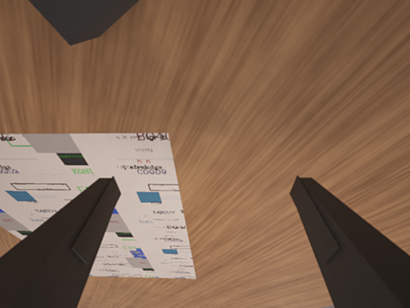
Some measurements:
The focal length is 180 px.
1. Gripper pointing at the sheet of paper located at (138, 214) with under 5cm of offset from its axis?
A: No
B: Yes
A
2. How much more must the gripper move forward for its fingers to be level with the sheet of paper?
A: 4cm
B: 2cm
C: 1cm
D: 9cm
A
